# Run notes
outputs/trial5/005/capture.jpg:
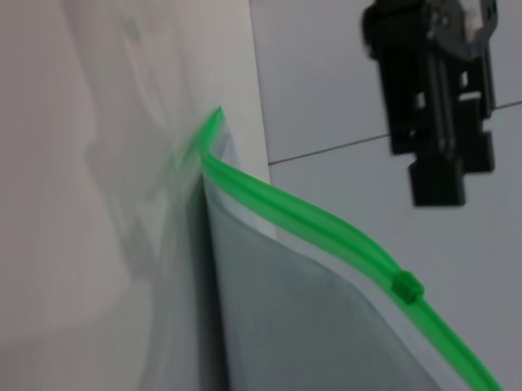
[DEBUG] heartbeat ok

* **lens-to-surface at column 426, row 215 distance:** 507 millimetres
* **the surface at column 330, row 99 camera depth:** 545 millimetres
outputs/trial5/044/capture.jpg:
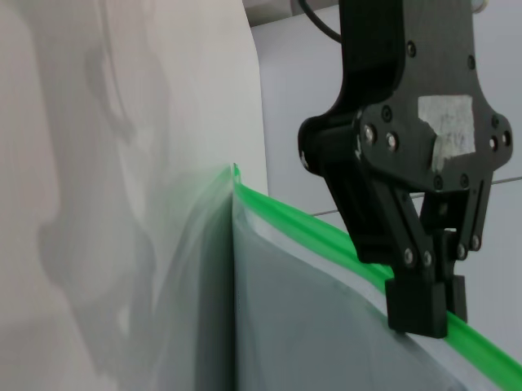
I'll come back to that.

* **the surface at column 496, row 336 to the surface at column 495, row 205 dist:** 131 millimetres
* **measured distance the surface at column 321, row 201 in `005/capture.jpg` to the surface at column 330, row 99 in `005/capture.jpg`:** 114 millimetres
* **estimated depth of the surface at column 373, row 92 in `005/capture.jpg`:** 530 millimetres
